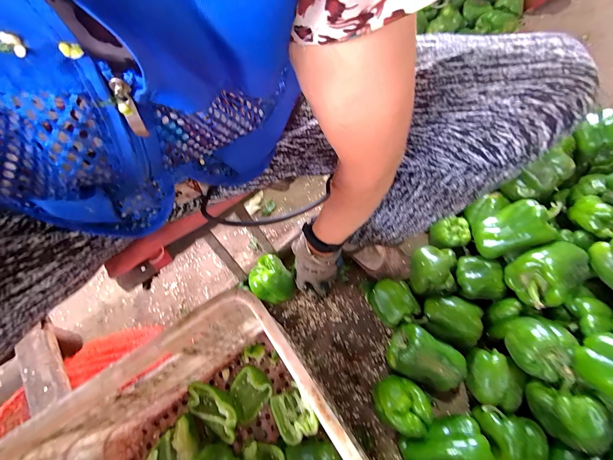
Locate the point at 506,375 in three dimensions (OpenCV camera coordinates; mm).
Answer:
(331, 241, 487)

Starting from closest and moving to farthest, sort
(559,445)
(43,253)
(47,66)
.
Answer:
(47,66) → (43,253) → (559,445)

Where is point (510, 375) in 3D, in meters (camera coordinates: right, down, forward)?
(0.338, 0.240, 0.486)

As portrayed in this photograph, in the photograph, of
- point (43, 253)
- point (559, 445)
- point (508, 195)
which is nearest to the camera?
point (43, 253)

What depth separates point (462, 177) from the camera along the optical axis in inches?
14.47

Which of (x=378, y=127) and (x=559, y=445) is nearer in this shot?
(x=378, y=127)

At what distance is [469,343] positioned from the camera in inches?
20.87

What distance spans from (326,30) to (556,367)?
55.9 centimetres

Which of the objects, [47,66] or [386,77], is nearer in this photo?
[47,66]

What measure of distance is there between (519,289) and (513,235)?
0.094 meters

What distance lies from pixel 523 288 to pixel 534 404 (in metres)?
0.176

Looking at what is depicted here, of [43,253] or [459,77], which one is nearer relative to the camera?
[43,253]

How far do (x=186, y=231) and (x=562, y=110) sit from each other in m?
0.420

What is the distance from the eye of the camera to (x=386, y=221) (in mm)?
503

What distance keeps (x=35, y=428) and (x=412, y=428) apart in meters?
0.492

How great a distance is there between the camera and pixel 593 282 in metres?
0.512

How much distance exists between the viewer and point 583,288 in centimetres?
52.4

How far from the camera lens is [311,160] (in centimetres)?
33.6

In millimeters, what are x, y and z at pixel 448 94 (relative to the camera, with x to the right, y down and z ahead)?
(141, -134, 292)

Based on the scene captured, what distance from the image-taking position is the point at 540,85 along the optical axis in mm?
266

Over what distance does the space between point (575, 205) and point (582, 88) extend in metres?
0.414

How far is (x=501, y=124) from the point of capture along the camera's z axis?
28.9cm

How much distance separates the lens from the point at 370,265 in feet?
1.972
